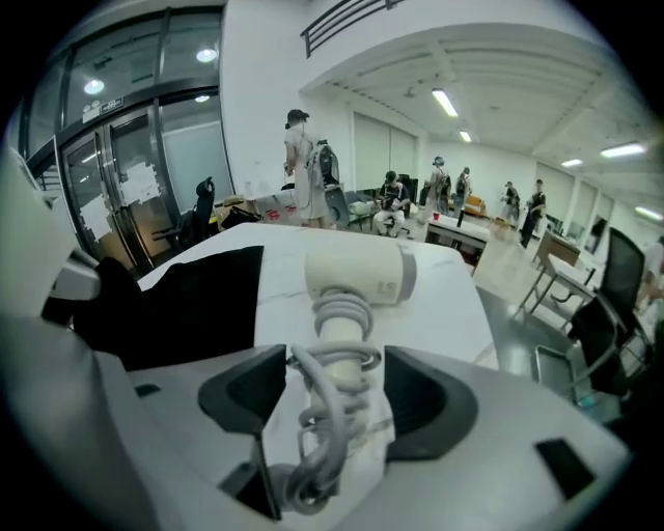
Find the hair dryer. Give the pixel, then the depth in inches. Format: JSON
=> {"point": [353, 275], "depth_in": 5.9}
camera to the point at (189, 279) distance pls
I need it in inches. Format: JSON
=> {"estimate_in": 9.6}
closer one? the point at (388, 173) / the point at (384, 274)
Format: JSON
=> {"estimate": "point at (384, 274)"}
